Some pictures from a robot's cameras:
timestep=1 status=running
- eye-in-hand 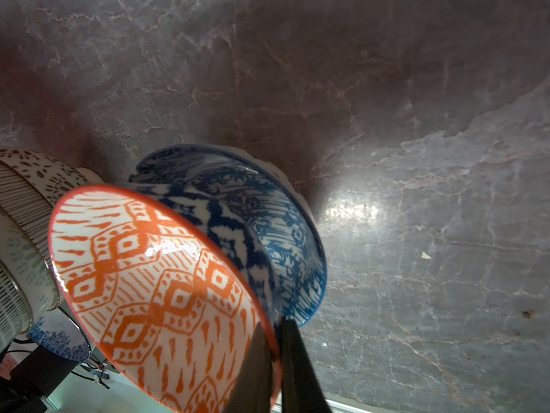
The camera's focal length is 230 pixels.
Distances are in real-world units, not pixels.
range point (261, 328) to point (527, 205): 152mm.
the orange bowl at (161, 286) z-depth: 141mm.
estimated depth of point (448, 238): 146mm.
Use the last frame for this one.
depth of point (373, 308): 186mm.
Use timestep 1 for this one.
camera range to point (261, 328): 87mm.
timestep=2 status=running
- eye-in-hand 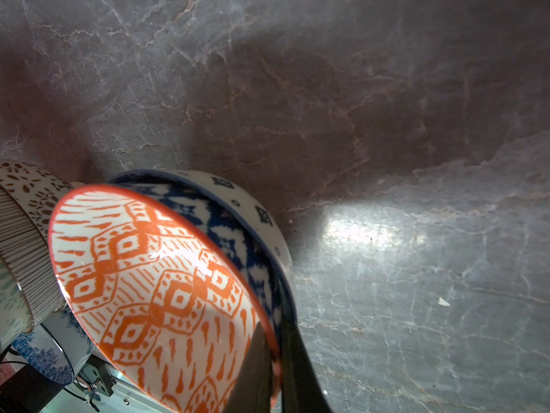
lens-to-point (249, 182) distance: 144mm.
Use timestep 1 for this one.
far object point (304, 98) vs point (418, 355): Point (418, 355).
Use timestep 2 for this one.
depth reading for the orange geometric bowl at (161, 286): 144mm.
